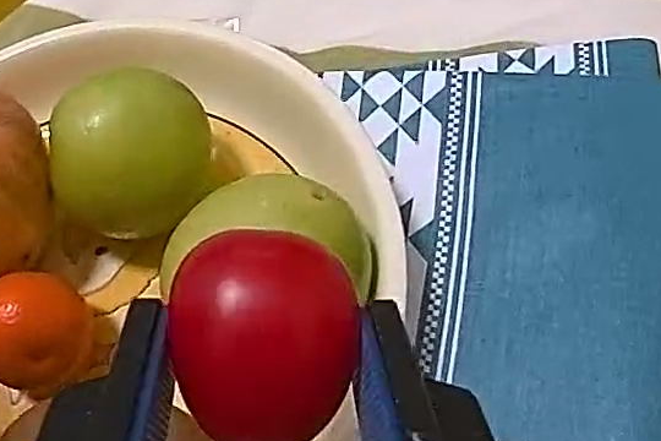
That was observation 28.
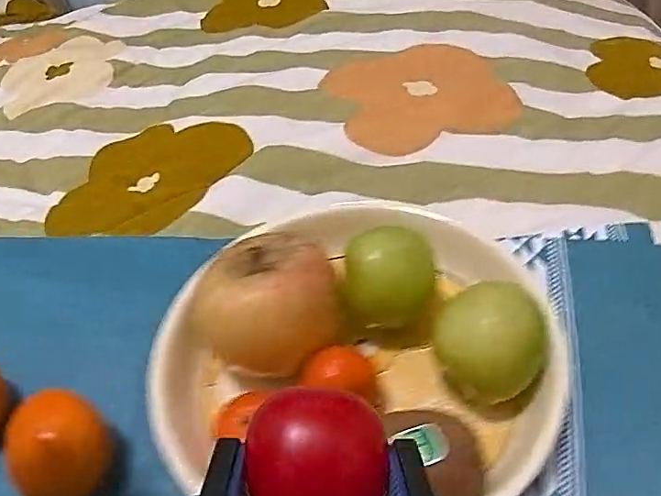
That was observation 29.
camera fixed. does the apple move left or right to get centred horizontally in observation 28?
right
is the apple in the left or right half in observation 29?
right
